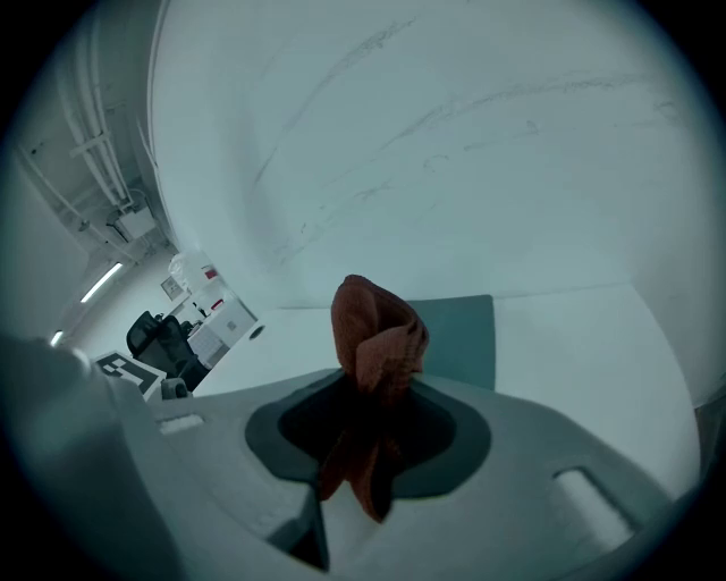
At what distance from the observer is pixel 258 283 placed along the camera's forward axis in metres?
0.61

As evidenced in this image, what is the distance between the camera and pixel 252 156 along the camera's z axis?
0.773ft

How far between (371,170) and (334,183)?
5.9 centimetres

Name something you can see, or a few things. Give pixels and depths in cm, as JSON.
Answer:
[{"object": "bunched red cloth", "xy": [373, 325], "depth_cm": 11.0}]

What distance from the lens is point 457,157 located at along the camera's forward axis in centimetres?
12.5

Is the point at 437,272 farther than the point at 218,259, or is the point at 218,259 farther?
the point at 218,259

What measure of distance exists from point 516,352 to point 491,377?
4.0cm

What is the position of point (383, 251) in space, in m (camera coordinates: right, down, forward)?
(0.029, -0.050, 0.236)

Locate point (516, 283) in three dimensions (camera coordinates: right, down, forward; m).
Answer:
(0.179, -0.004, 0.161)

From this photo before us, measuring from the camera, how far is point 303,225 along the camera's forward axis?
0.939 ft

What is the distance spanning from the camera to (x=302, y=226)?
0.945ft

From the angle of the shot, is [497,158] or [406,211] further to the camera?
[406,211]

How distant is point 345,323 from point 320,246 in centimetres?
22.0

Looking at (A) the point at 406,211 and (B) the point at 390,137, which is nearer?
(B) the point at 390,137

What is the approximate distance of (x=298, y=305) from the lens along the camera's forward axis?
50.7cm

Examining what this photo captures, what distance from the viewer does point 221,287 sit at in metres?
1.07

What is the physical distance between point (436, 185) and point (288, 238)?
291mm

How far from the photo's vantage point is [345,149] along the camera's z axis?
0.17 m
